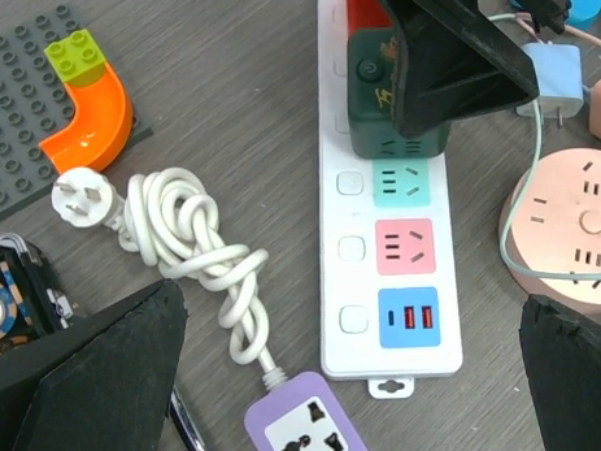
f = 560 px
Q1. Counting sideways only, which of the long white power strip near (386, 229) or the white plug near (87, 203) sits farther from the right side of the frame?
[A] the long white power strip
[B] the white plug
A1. B

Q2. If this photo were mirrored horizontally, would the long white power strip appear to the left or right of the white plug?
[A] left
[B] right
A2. A

